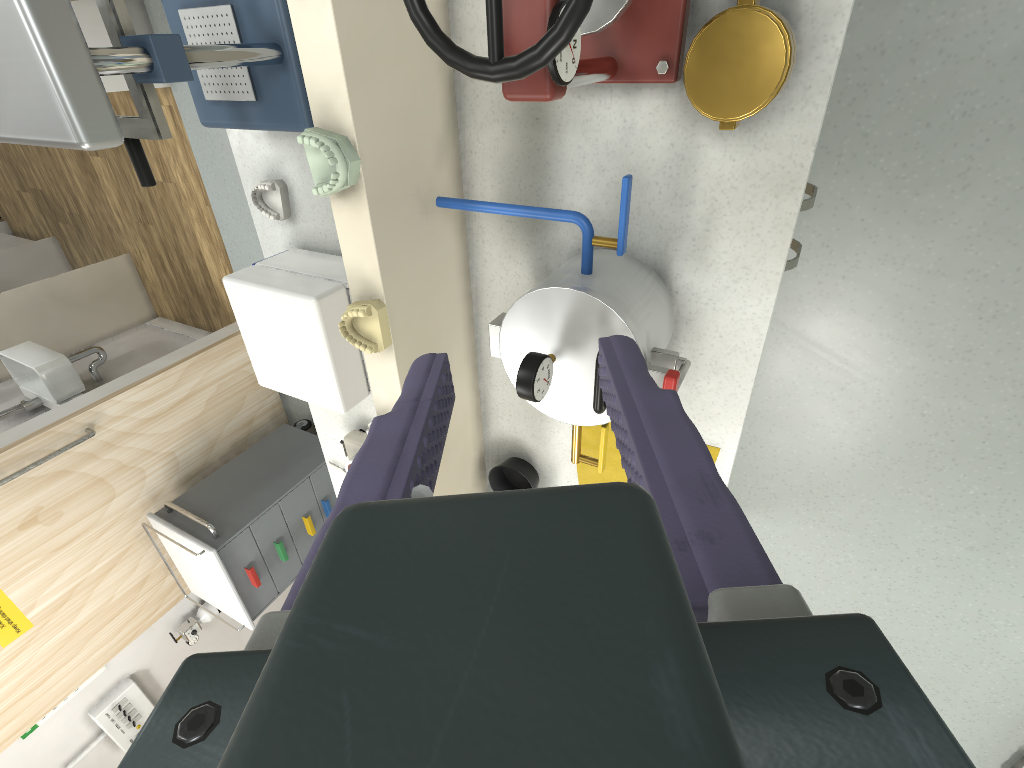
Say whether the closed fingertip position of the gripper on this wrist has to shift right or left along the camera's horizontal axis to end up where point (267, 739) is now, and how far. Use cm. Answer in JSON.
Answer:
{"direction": "left", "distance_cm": 1.9}

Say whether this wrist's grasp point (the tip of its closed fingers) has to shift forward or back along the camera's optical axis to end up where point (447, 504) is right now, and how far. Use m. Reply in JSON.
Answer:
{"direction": "back", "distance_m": 0.119}

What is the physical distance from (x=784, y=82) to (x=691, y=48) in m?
0.092

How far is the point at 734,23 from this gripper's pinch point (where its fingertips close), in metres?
0.485

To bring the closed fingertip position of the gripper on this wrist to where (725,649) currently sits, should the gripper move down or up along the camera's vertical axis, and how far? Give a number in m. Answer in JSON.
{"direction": "down", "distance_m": 0.034}

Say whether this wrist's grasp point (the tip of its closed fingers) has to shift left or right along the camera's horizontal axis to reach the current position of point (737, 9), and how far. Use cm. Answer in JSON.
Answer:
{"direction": "right", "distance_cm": 19.7}

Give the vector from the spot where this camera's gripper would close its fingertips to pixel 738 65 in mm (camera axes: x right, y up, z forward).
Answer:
(206, 291, 320)

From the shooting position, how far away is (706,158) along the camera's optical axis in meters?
0.596

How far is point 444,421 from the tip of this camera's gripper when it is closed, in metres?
0.033

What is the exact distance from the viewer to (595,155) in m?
0.653

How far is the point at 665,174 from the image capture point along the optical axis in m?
0.625

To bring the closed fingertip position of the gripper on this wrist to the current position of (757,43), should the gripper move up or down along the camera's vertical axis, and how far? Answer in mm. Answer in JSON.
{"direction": "up", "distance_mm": 302}

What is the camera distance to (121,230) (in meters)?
3.020

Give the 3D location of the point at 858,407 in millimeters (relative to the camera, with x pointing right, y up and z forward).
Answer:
(1011, -69, 1535)

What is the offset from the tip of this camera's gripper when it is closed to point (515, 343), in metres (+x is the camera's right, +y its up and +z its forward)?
(0.000, 0.047, 0.506)

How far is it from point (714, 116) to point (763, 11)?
8.8 centimetres

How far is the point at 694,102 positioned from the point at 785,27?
0.297 ft

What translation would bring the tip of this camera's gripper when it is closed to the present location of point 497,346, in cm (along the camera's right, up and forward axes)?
(-2.3, 4.5, 53.1)

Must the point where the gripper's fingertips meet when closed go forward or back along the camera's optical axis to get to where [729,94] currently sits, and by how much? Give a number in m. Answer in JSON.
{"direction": "forward", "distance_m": 0.335}

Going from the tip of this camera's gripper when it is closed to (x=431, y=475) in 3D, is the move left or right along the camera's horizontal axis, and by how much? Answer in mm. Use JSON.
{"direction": "left", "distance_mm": 24}
